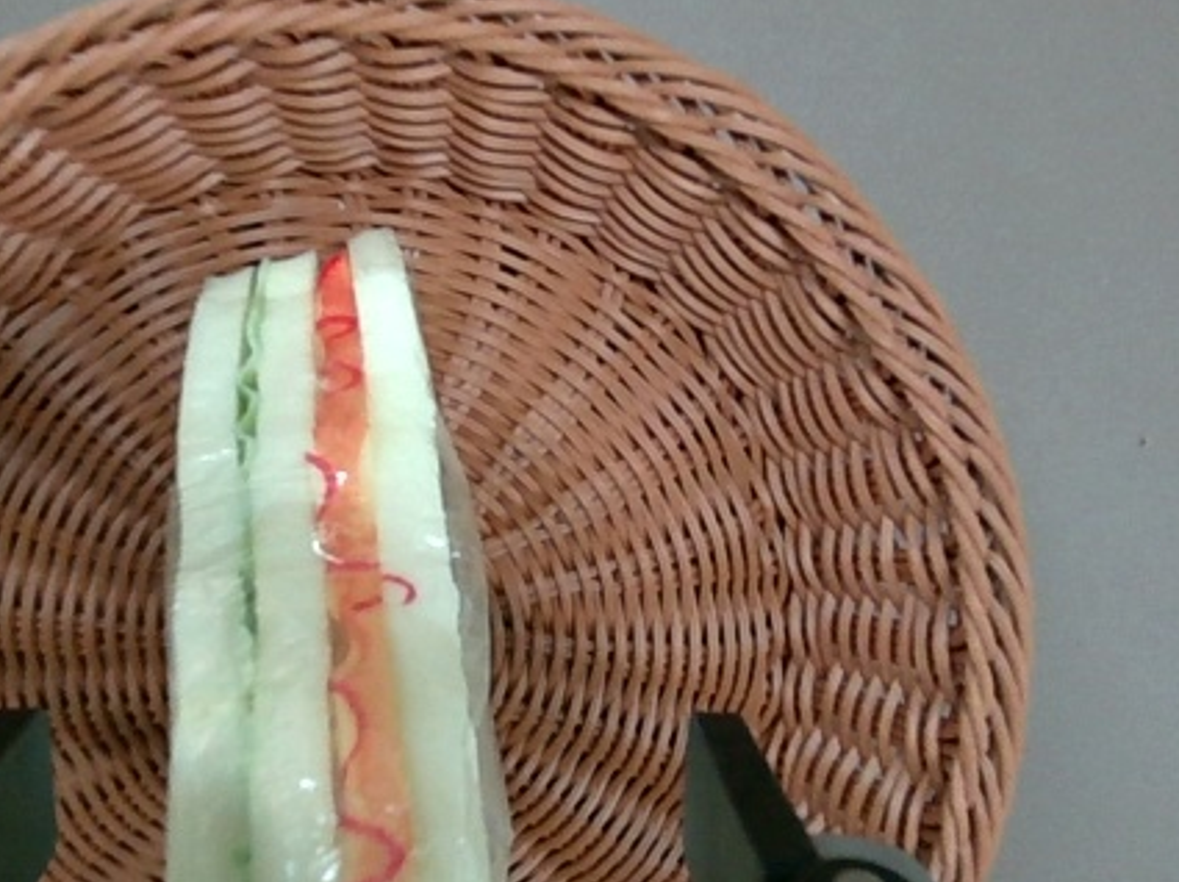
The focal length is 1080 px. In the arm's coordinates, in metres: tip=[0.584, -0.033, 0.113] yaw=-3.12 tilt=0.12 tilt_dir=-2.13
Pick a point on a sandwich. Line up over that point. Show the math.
Sandwich: pixel (325, 622)
Spot straight below the gripper: (377, 730)
Error right in the image ≈ -0.009 m
Error up in the image ≈ 0.014 m
Image right, in the arm's axes = (cos(yaw), sin(yaw)) = (cos(-3.12), sin(-3.12)) = (-1.000, -0.022)
Image up, in the arm's axes = (-sin(yaw), cos(yaw)) = (0.022, -1.000)
Move = error right × image right + error up × image up = -0.009 × (-1.000, -0.022) + 0.014 × (0.022, -1.000) = (0.009, -0.014) m
Goal = tip + move = (0.584, -0.033) + (0.009, -0.014) = (0.593, -0.047) m
Distance to move = √(0.009² + (-0.014)²) = 0.017 m
Lined up before the move (within 0.02 m)? 0.017 < 0.02, so yes
